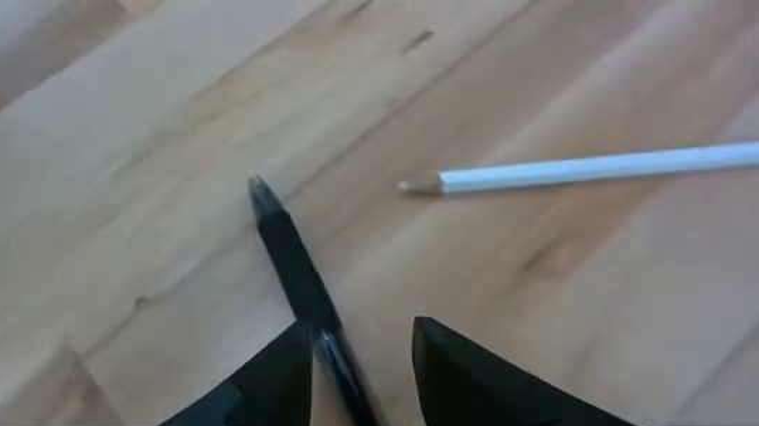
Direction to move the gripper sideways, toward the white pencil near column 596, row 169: right.
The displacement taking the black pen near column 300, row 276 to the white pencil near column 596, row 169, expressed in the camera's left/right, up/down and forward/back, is 9.3 cm right, 3.3 cm up and 1.2 cm forward.
